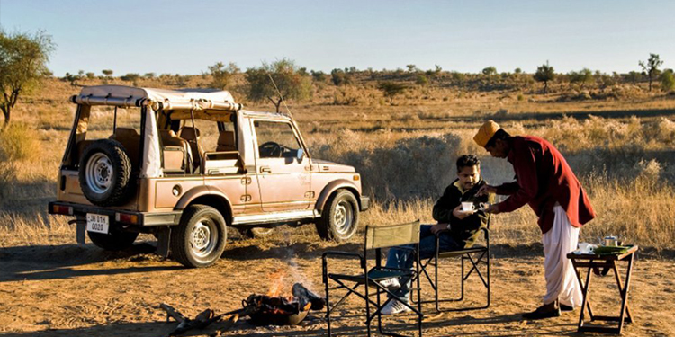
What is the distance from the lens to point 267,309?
6680 mm

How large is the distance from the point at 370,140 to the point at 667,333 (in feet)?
54.4

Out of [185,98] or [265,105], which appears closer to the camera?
[185,98]

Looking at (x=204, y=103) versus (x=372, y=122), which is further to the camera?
(x=372, y=122)

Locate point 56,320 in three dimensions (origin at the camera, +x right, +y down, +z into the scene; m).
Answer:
(-2.61, 1.41, 7.05)

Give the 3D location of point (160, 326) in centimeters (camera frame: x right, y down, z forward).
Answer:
(-158, 141, 677)

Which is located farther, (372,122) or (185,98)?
(372,122)

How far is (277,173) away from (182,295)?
289 centimetres

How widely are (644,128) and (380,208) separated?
13.8 meters

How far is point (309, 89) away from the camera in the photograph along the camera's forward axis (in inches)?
2142

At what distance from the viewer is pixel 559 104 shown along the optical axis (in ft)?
174

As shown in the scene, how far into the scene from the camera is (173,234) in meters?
9.30

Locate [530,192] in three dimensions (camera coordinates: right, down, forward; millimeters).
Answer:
(1632, 205, 6414)

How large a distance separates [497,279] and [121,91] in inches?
198

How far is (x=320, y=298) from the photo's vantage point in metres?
7.19

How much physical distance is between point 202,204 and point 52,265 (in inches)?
89.4

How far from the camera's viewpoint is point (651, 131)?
23609mm

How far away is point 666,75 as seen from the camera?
210 feet

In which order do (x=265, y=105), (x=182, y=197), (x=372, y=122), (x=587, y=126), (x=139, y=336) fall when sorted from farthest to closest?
(x=265, y=105), (x=372, y=122), (x=587, y=126), (x=182, y=197), (x=139, y=336)

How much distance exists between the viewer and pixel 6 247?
11.2m

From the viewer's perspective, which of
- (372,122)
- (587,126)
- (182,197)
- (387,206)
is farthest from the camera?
(372,122)

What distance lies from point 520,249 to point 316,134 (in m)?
19.6

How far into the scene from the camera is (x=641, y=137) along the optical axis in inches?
886
